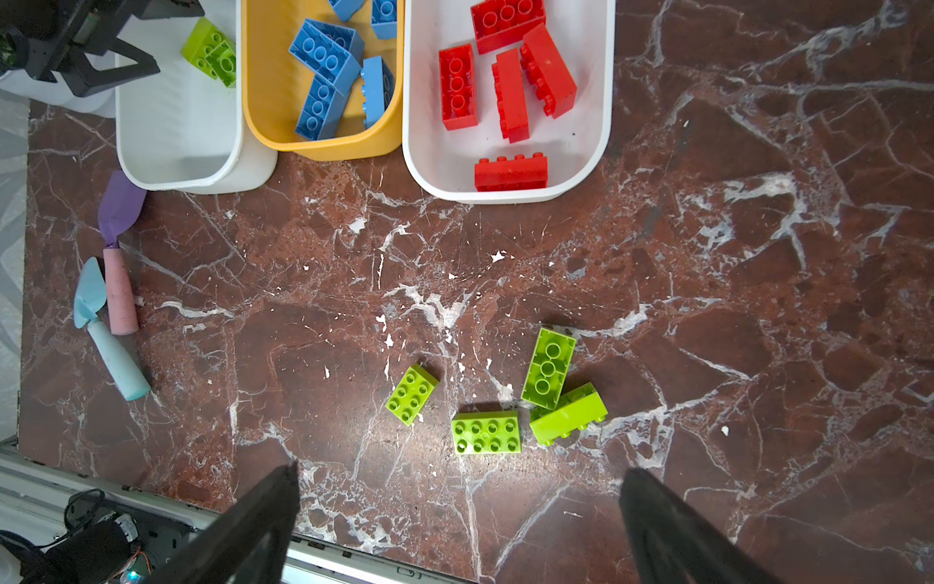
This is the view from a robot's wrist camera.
Question: Does the yellow tub at [277, 78] appear to the left or to the right of the green lego at [484, 432] in the frame?
1: right 2: left
Answer: 2

Question: Which way, left or right, should the green lego at [484, 432] be dragged across the image to reach the blue lego at [326, 104]?
1: left 2: right
Answer: 1

Question: The yellow tub at [277, 78] is the target. Which way does the white tub at [442, 155] have to move in the image to reach it, right or left?
1: right 2: left
Answer: 2

